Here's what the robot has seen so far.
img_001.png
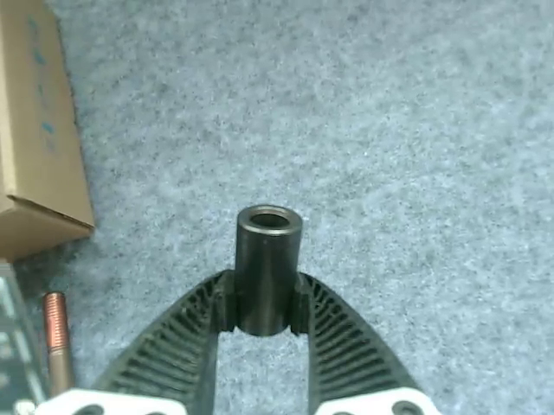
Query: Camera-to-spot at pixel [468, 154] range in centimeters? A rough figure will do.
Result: 19cm.
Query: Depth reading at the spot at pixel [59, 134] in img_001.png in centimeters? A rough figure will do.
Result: 20cm.
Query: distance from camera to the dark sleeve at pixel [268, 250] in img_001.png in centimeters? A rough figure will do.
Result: 10cm.
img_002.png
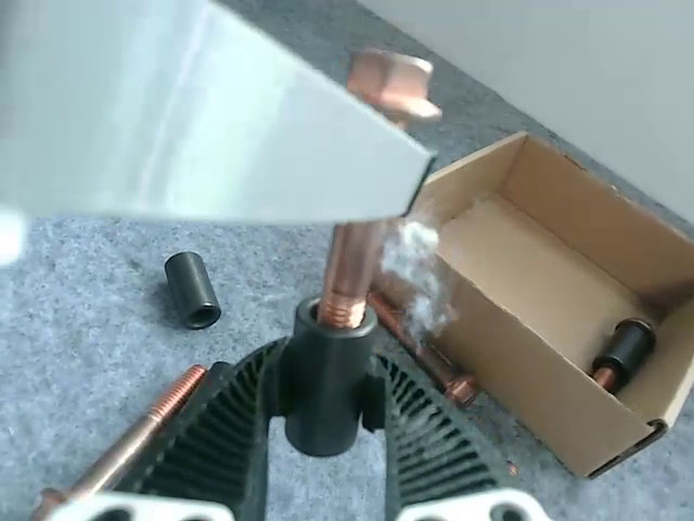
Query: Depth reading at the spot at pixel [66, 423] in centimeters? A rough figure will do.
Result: 18cm.
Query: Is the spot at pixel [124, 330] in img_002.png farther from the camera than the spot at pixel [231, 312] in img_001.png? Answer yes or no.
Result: Yes.
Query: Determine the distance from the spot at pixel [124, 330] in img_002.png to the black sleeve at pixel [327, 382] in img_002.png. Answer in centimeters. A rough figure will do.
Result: 15cm.
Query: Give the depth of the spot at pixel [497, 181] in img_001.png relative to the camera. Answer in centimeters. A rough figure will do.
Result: 19cm.
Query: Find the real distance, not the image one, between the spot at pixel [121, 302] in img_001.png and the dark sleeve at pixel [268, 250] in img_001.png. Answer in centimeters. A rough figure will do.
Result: 12cm.
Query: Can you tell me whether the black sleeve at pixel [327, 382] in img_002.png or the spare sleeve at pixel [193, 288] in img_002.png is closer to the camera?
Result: The black sleeve.
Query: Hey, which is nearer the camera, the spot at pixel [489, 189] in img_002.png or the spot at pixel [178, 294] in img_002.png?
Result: The spot at pixel [178, 294] in img_002.png.
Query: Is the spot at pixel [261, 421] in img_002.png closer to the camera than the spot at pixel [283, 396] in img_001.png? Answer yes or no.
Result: Yes.
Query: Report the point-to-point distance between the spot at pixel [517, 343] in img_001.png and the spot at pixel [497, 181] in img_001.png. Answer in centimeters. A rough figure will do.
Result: 7cm.
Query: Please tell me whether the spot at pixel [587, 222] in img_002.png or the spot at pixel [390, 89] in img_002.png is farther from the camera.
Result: The spot at pixel [587, 222] in img_002.png.
